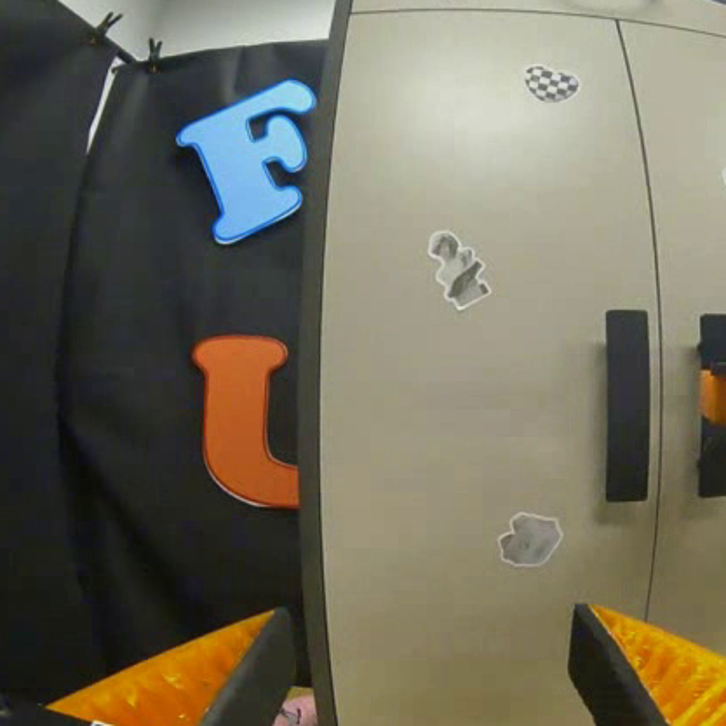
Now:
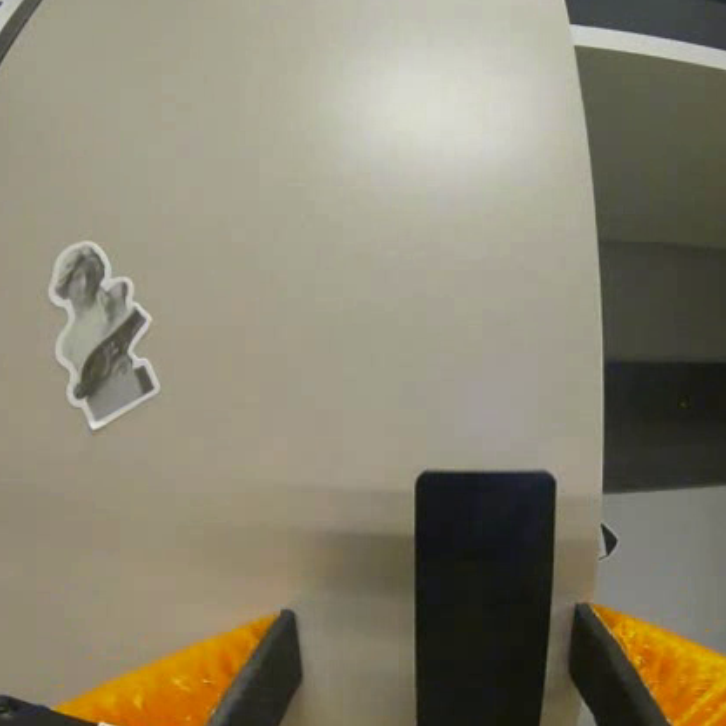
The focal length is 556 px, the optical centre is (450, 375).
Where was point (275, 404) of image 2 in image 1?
[541, 299]
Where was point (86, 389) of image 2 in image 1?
[453, 293]
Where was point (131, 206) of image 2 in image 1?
[466, 217]
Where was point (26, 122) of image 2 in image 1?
[380, 164]
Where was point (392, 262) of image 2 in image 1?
[581, 248]
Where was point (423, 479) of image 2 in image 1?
[609, 315]
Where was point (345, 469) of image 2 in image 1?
[568, 323]
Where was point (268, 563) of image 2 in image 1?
[537, 361]
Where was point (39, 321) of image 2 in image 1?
[422, 264]
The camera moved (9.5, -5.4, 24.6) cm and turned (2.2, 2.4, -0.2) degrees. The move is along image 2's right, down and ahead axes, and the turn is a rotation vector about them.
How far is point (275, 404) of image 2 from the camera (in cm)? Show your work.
Same point in image 1: (541, 299)
Lens distortion: too large to triangulate
Depth by eye ≈ 14.4 cm
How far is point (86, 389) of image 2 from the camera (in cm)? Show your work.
Same point in image 1: (453, 293)
Lens distortion: too large to triangulate
Depth by eye ≈ 14.1 cm
